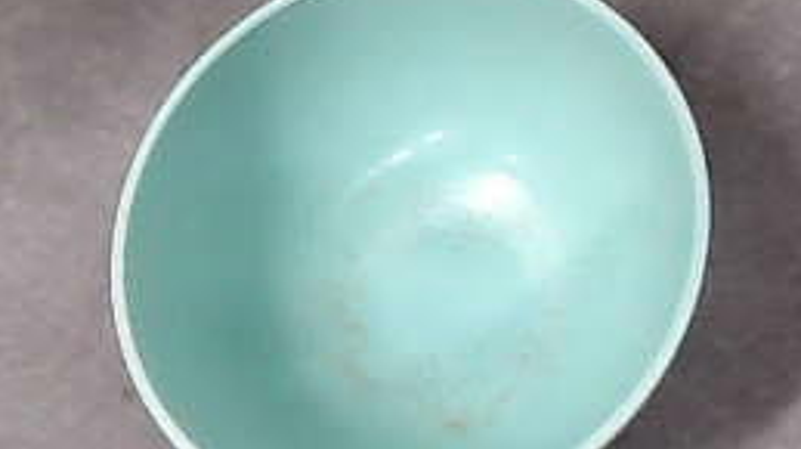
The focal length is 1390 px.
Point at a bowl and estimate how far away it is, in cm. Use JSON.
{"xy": [412, 239], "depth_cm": 33.0}
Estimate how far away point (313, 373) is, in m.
0.327
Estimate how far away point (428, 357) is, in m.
0.322
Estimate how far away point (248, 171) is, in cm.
31.9
